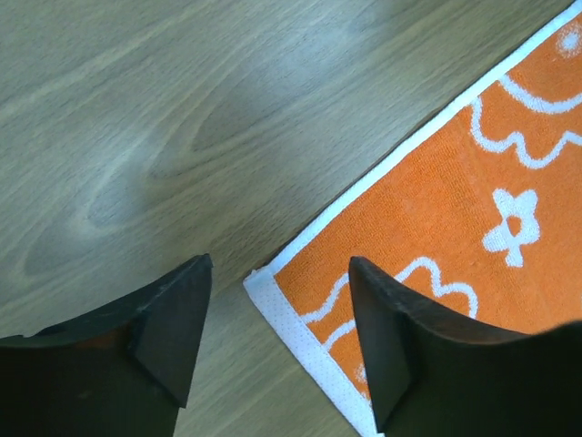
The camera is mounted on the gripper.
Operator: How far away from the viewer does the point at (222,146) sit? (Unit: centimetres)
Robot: Around 16.8 centimetres.
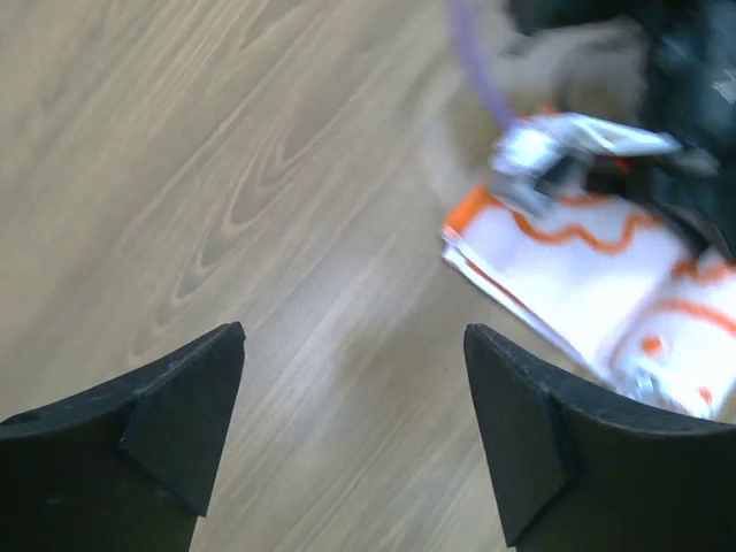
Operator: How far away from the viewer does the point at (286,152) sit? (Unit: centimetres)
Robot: Around 31.6 centimetres.
